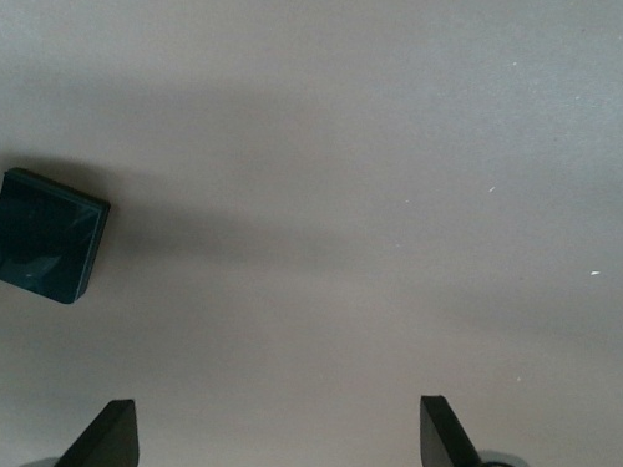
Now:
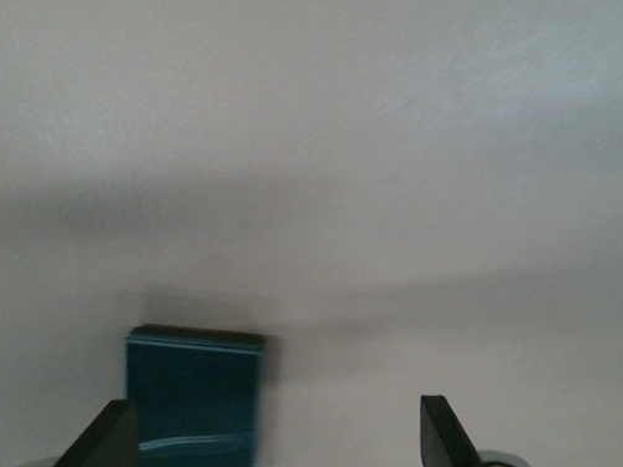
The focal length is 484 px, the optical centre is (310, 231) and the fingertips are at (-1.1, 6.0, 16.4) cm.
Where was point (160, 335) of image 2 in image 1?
[31, 178]
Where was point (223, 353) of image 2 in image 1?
[75, 204]
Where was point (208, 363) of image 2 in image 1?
[61, 207]
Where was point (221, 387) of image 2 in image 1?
[67, 228]
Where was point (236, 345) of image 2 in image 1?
[86, 201]
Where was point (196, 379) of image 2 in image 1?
[49, 216]
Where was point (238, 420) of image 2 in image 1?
[75, 255]
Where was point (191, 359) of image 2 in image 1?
[49, 201]
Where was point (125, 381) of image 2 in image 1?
out of view
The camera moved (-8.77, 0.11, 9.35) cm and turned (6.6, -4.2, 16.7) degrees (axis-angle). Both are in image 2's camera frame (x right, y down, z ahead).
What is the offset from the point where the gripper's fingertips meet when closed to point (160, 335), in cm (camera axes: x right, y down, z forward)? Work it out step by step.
Match in image 1: (31, 178)
Lens distortion: small
Corrected for the turn = (31, 178) rotated by (-6.6, 4.2, -16.7) degrees = (80, 309)
Shift in x = 80 - 160 = -80 px
Pixels from centre = 80 - 310 = -230 px
Depth = (focal length × move right - pixels from centre × move ahead) / shift = (484 × (-8.77) - (-230) × 9.35) / (-80) = (-4244.68 - (-2150.5)) / (-80) = -2094.18 / (-80) = 26.2 cm
Right of the camera = (x - centre x) × depth / focal length = (160 - 310) × 26.2 / 484 = -8.1 cm
Down from the camera = (y - centre y) × depth / focal length = (335 - 231) × 26.2 / 484 = 5.6 cm
Offset = (right, down, depth) - fingertips = (-8.1, 5.6, 26.2) - (-1.1, 6.0, 16.4) = (-7.0, -0.4, 9.8) cm
If I closed now, would that point be between the fingertips? no
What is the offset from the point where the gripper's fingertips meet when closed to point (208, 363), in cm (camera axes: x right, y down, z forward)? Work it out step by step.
Match in image 1: (61, 207)
Lens distortion: small
Corrected for the turn = (61, 207) rotated by (-6.6, 4.2, -16.7) degrees = (113, 328)
Shift in x = 113 - 208 = -95 px
Pixels from centre = 113 - 310 = -197 px
Depth = (focal length × move right - pixels from centre × move ahead) / shift = (484 × (-8.77) - (-197) × 9.35) / (-95) = (-4244.68 - (-1841.95)) / (-95) = -2402.73 / (-95) = 25.3 cm
Right of the camera = (x - centre x) × depth / focal length = (208 - 310) × 25.3 / 484 = -5.3 cm
Down from the camera = (y - centre y) × depth / focal length = (363 - 231) × 25.3 / 484 = 6.9 cm
Offset = (right, down, depth) - fingertips = (-5.3, 6.9, 25.3) - (-1.1, 6.0, 16.4) = (-4.2, 0.9, 8.9) cm
If I closed now, would that point be between the fingertips? no
